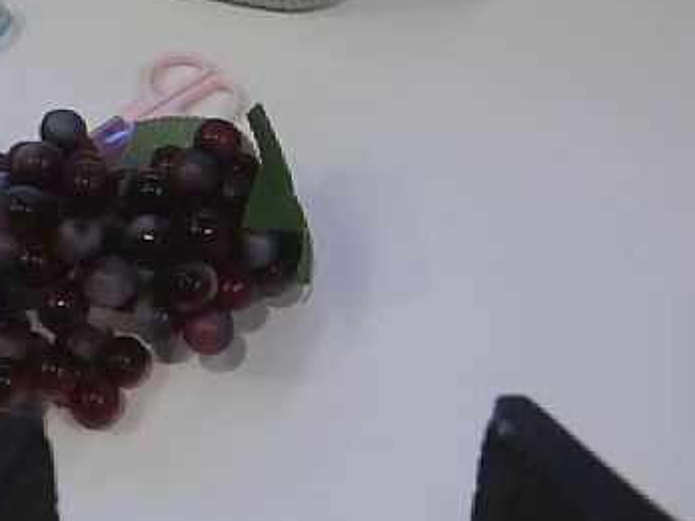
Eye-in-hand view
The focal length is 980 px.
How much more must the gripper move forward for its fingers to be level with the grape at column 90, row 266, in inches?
8.2 inches more.
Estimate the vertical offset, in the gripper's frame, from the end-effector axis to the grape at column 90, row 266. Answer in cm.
Move the gripper 8.3 centimeters down.
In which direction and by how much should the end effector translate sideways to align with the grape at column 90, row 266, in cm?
From here, 5.5 centimeters to the left.
